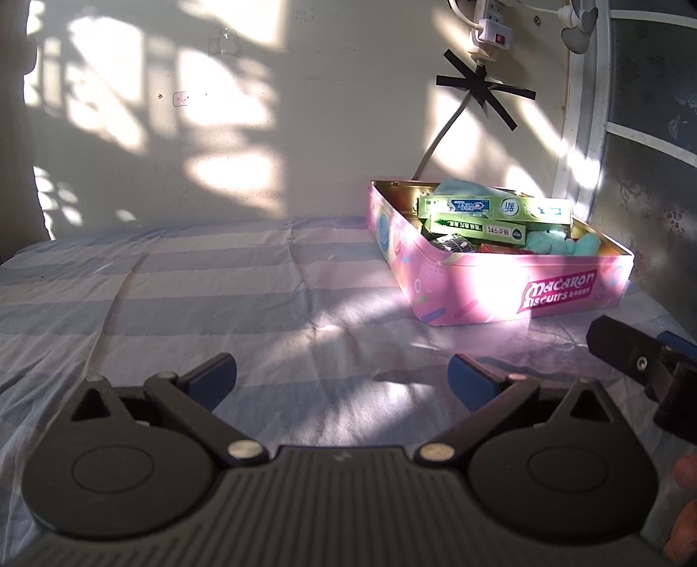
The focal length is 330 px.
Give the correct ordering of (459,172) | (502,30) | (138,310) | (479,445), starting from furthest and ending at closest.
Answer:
(459,172) → (502,30) → (138,310) → (479,445)

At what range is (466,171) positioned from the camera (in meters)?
0.568

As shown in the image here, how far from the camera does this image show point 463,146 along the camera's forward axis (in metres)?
0.541

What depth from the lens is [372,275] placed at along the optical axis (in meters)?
0.368

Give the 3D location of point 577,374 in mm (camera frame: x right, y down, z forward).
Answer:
(211, 84, 224)

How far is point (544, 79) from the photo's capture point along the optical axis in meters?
0.484

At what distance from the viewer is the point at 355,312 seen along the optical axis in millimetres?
304

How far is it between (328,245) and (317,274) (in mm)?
88

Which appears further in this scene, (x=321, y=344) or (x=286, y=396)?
(x=321, y=344)

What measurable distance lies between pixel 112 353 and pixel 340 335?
209mm

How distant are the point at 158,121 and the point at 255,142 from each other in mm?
171

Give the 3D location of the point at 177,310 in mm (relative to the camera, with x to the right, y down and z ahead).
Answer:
(-163, 30, 295)

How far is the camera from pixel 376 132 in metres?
0.505

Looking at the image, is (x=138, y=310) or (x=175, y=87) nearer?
(x=138, y=310)

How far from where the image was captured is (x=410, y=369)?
0.789 ft

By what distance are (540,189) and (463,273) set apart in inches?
21.32

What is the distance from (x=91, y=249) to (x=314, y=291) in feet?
1.315

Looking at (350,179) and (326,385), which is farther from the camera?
(350,179)

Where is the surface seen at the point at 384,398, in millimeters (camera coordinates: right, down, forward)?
(30, 82, 216)

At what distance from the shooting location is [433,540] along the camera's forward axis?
0.120ft

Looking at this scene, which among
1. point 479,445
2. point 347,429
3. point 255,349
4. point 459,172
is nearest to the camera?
point 479,445

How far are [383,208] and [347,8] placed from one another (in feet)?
1.132

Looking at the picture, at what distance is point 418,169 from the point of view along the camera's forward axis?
1.803 ft
